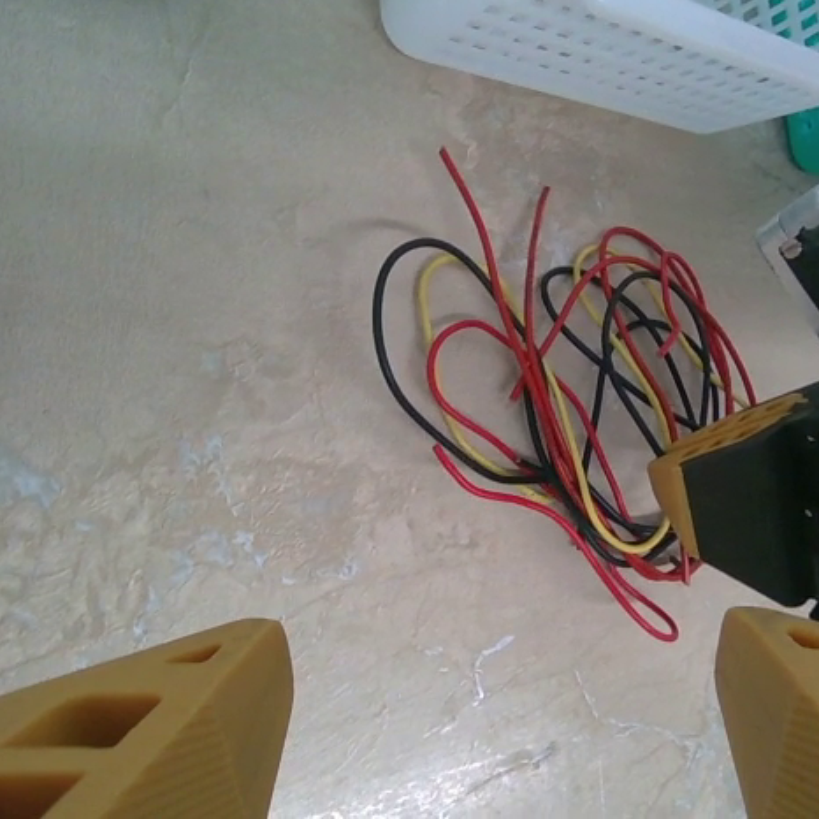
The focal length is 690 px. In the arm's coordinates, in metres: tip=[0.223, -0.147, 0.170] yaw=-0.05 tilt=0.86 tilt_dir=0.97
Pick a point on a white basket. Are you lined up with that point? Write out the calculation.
White basket: at (559, 37)
Spot straight below the gripper: (251, 595)
Gap right in the image: about 0.079 m
Gap up in the image: about 0.202 m
Image right, in the arm's axes = (cos(yaw), sin(yaw)) = (cos(-0.05), sin(-0.05)) = (0.999, -0.050)
Image up, in the arm's axes = (-sin(yaw), cos(yaw)) = (0.050, 0.999)
Move = gap right * image right + gap up * image up = 0.079 * (0.999, -0.050) + 0.202 * (0.050, 0.999) = (0.089, 0.198) m
New position = tip + move = (0.223, -0.147) + (0.089, 0.198) = (0.312, 0.051) m
Length of the move = sqrt(0.089^2 + 0.198^2) = 0.217 m
Lined up (within 0.02 m)? 0.217 >= 0.02, so no
